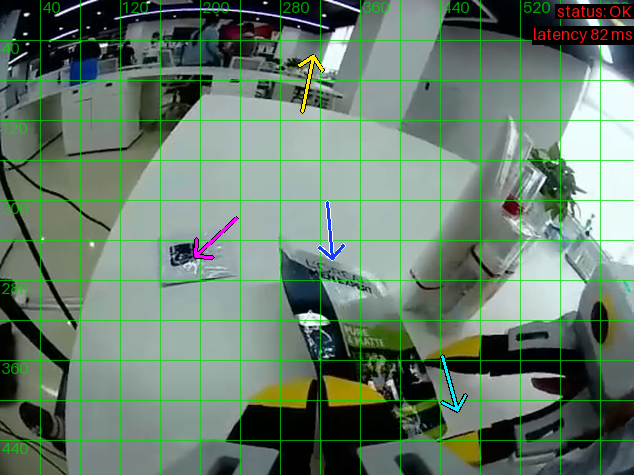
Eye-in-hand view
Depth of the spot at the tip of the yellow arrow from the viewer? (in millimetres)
4237 mm
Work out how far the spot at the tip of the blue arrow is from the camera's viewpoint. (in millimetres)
244 mm
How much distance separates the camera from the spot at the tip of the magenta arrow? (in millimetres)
196 mm
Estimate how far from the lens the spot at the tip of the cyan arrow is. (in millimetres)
146 mm
